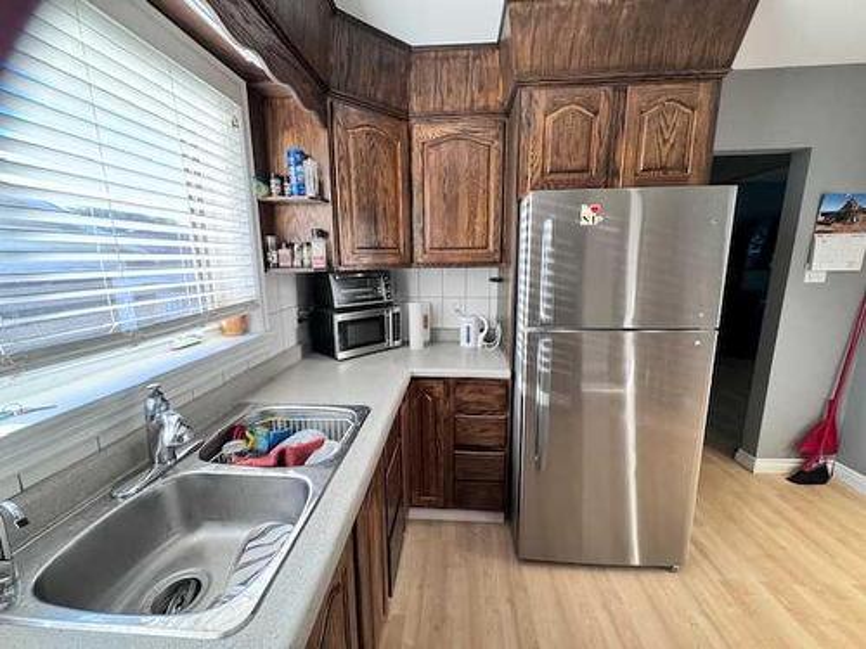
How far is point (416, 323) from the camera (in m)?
2.264
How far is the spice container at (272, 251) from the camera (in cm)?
176.0
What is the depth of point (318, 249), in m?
1.817
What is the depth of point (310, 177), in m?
1.697
